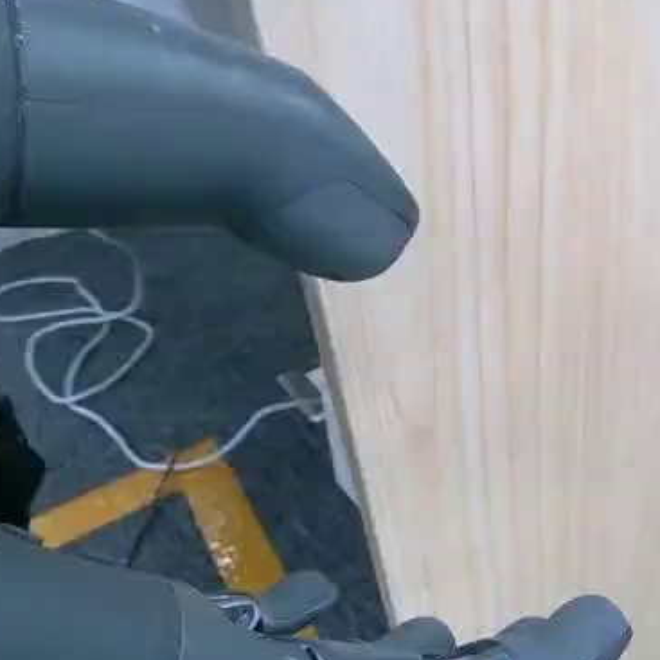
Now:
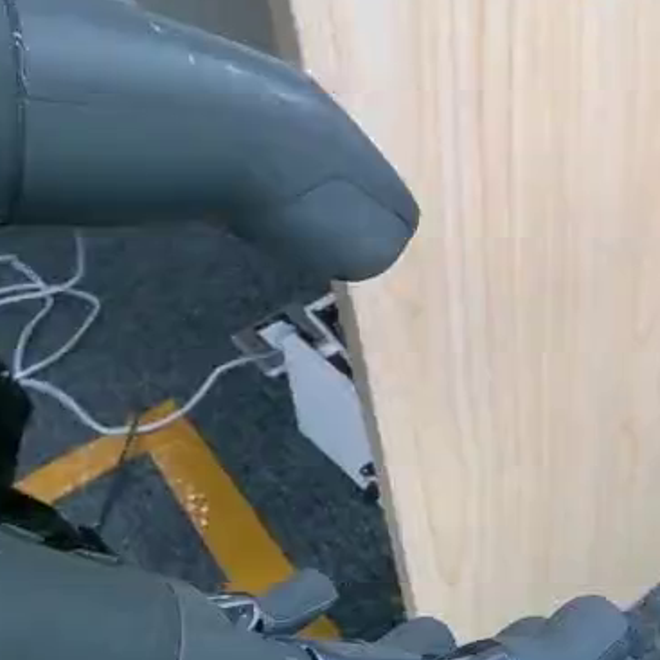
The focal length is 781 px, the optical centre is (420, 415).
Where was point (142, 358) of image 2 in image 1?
[188, 393]
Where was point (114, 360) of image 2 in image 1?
[160, 393]
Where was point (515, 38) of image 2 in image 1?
[555, 149]
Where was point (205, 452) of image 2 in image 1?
[240, 496]
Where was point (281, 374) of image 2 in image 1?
[321, 421]
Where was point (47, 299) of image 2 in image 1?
[104, 325]
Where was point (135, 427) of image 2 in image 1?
[173, 464]
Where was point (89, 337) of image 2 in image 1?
[139, 367]
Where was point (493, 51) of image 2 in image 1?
[529, 162]
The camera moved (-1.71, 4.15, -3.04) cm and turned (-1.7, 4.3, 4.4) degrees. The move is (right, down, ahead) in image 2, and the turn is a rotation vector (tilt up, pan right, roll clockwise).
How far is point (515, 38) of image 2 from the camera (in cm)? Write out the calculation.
Same point in image 1: (555, 149)
Lens distortion: small
Corrected for the turn = (555, 149) rotated by (1.7, -4.3, -4.4) degrees = (475, 118)
Disparity in y = 118 - 38 = 80 px
Pixels from centre = 118 - 415 = -297 px
Depth = (focal length * move down - pixels from centre * move ahead) / disparity = (781 * 4.15 - (-297) * (-3.04)) / 80 = (3241.15 - 902.88) / 80 = 2338.27 / 80 = 29.2 cm
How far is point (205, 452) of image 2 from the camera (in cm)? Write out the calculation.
Same point in image 1: (240, 496)
Lens distortion: small
Corrected for the turn = (240, 496) rotated by (1.7, -4.3, -4.4) degrees = (184, 490)
Disparity in y = 490 - 452 = 38 px
Pixels from centre = 490 - 415 = 75 px
Depth = (focal length * move down - pixels from centre * move ahead) / disparity = (781 * 4.15 - 75 * (-3.04)) / 38 = (3241.15 - (-228)) / 38 = 3469.15 / 38 = 91.3 cm
